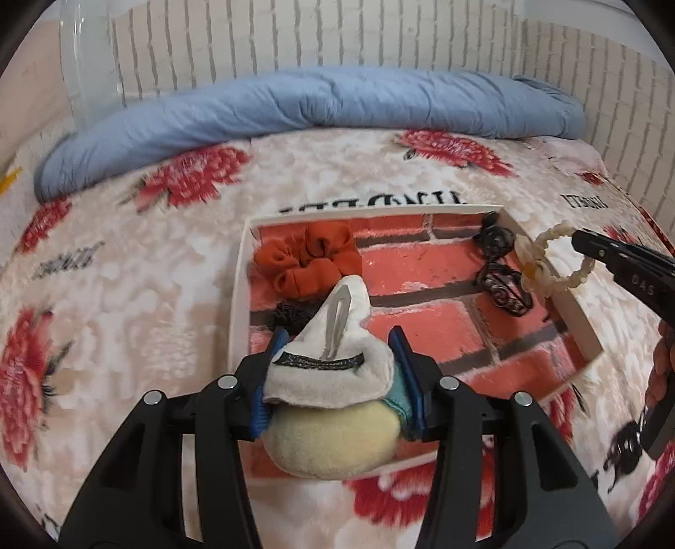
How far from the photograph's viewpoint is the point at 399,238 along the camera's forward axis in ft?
0.954

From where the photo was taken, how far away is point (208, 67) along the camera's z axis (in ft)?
2.166

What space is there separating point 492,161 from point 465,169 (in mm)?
139

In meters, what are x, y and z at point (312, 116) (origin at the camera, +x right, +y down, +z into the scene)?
(-0.058, -0.358, 0.540)

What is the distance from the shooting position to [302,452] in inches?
2.68

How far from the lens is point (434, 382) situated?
0.077 meters

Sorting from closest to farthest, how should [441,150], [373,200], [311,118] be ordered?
[373,200] → [441,150] → [311,118]

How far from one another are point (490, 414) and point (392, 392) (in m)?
0.035

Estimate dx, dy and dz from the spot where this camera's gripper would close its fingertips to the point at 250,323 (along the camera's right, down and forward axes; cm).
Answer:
(-7.3, 1.2, 7.9)

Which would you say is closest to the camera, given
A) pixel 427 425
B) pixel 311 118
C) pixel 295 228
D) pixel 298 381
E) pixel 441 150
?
pixel 427 425

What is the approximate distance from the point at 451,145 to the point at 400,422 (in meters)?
0.625

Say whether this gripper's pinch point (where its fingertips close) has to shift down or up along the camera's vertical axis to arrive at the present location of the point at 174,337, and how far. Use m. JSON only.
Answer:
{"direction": "down", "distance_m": 0.027}

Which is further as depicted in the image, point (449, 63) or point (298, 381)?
point (449, 63)

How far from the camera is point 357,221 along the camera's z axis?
0.284m

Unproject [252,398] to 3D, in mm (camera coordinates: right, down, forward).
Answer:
(-27, 41, 71)

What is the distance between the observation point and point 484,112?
0.561 meters

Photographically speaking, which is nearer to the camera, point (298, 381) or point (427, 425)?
point (427, 425)

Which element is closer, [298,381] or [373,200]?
[298,381]

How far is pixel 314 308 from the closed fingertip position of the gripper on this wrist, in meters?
0.081

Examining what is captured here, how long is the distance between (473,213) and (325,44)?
889mm

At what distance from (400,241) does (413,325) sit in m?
0.109

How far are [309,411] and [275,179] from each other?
1.237ft

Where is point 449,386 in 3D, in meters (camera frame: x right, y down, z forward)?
(0.035, 0.037, 0.071)

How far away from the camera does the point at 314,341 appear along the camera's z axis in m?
0.106

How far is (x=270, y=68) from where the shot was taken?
73.5 centimetres

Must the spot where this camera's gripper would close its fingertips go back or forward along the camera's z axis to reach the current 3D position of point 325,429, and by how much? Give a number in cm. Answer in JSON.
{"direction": "back", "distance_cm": 6.0}

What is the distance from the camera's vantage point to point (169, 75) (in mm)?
624
